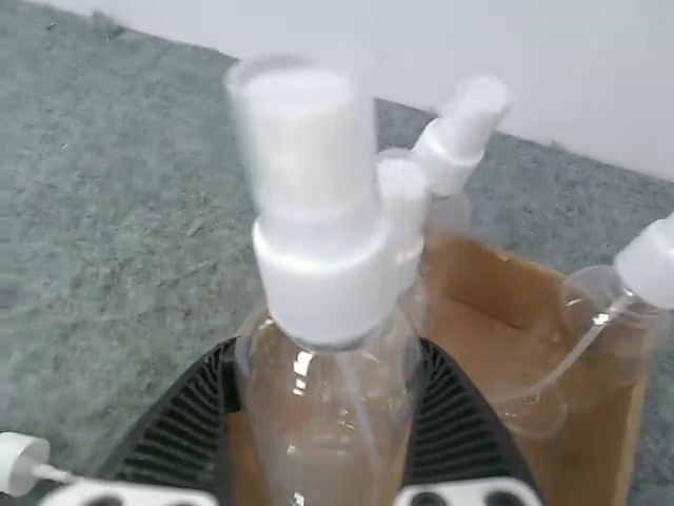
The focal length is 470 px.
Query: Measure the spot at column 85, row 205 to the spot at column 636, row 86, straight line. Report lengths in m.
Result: I get 0.415 m.
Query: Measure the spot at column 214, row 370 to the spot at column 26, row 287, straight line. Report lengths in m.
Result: I get 0.210 m.
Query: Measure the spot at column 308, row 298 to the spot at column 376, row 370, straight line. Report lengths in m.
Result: I get 0.035 m.
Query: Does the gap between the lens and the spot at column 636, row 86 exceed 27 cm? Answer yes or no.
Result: Yes.
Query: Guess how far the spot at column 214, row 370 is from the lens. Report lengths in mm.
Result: Its depth is about 116 mm.
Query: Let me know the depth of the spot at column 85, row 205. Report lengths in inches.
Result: About 12.0 in from the camera.
